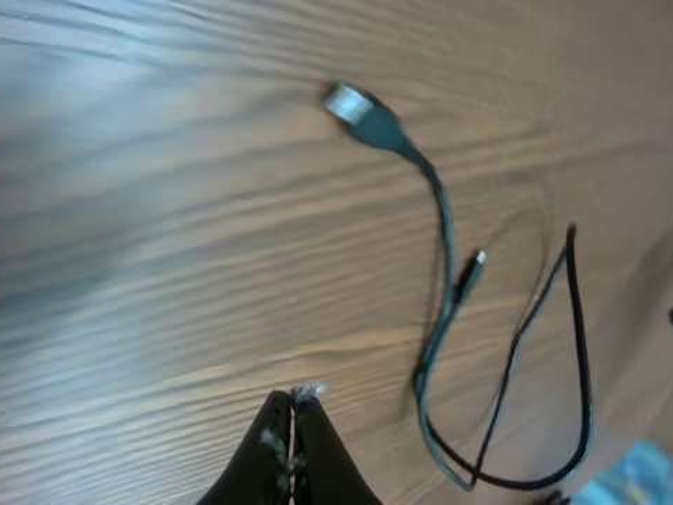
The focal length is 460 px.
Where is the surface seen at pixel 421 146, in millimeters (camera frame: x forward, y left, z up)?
(224, -40, 51)

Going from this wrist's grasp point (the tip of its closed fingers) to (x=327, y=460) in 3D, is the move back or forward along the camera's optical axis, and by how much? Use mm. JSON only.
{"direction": "back", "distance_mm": 30}

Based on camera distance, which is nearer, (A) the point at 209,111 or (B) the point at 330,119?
(A) the point at 209,111

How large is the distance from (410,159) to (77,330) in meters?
0.160

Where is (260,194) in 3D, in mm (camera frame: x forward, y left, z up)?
(176, 30, 23)

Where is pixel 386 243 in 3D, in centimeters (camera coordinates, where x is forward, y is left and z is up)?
(23.4, -2.5, 0.5)

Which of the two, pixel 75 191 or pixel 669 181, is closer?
pixel 75 191

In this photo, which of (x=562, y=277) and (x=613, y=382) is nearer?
(x=562, y=277)

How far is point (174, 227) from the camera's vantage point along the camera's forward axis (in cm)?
15.9

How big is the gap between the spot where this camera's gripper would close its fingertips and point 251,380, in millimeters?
124

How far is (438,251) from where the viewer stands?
265mm

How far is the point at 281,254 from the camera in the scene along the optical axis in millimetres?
194

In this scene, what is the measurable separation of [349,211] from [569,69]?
17.2 centimetres

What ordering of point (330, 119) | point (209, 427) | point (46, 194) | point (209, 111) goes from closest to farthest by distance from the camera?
point (46, 194) < point (209, 111) < point (330, 119) < point (209, 427)

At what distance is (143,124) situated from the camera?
0.139 m

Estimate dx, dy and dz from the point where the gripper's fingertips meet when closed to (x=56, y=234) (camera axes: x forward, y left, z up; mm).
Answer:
(40, 78, 40)

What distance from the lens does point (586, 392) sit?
0.565 metres

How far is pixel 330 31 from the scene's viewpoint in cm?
16.9

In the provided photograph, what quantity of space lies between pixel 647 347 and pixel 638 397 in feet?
0.494

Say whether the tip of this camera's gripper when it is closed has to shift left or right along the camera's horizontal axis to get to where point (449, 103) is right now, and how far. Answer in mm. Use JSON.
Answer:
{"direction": "right", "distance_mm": 63}

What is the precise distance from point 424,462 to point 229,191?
292 millimetres

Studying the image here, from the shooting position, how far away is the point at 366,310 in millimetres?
245

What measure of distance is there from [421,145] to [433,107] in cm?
1.8

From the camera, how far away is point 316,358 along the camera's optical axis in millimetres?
234

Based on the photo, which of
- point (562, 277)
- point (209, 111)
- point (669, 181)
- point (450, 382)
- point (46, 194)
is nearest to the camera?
point (46, 194)

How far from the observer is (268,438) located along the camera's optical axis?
0.070 metres

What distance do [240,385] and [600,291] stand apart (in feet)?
1.283
